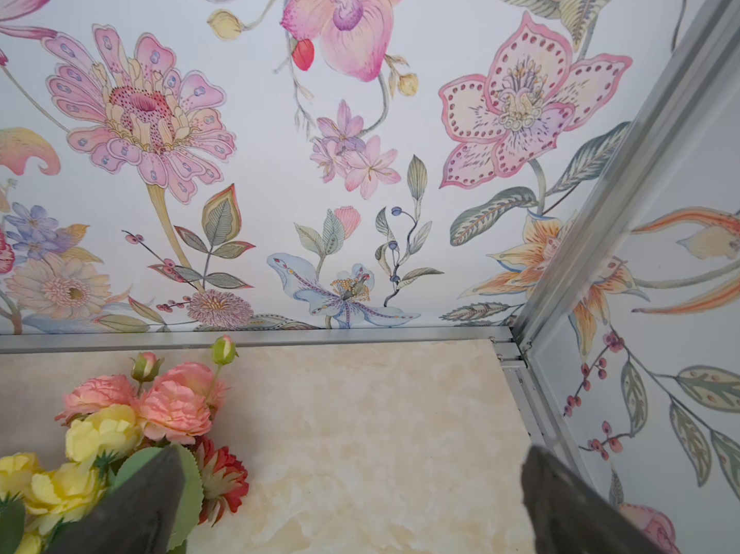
Q: Fingertips: closer than 20 cm to the red bloom at column 223, row 473? Return a boolean.
A: false
